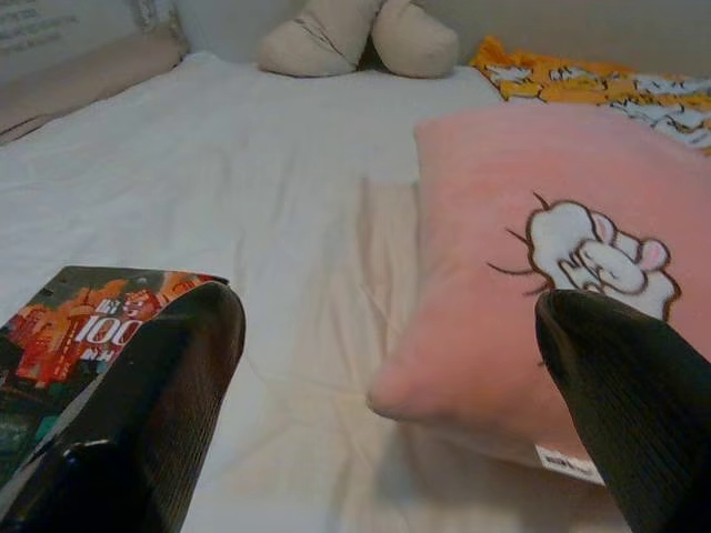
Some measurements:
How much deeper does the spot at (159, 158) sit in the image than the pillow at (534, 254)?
roughly 372mm
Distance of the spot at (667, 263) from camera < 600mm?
yes
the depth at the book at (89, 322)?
roughly 328mm
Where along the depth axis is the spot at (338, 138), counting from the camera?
roughly 698mm
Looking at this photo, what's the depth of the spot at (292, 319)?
roughly 355mm
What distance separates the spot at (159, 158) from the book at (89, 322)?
roughly 339mm
